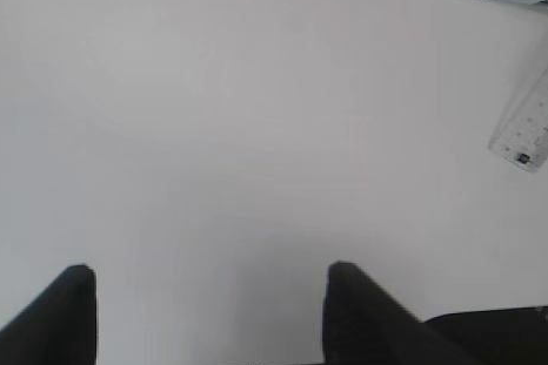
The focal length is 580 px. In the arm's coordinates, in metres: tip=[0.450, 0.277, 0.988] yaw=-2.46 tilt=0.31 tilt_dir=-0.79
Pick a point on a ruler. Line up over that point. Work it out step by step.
Ruler: pixel (540, 122)
Where the gripper would land: (216, 184)
Offset right in the image: about 0.184 m
Offset up in the image: about 0.039 m
Image right, in the arm's axes = (cos(yaw), sin(yaw)) = (cos(-2.46), sin(-2.46)) = (-0.777, -0.630)
Image up, in the arm's axes = (-sin(yaw), cos(yaw)) = (0.630, -0.777)
Move = offset right * image right + offset up * image up = 0.184 * (-0.777, -0.630) + 0.039 * (0.630, -0.777) = (-0.118, -0.146) m
New position = tip + move = (0.450, 0.277) + (-0.118, -0.146) = (0.332, 0.131) m
Distance to move = sqrt((-0.118)^2 + (-0.146)^2) = 0.188 m
Lined up before moving (within 0.02 m)? 0.188 >= 0.02, so no
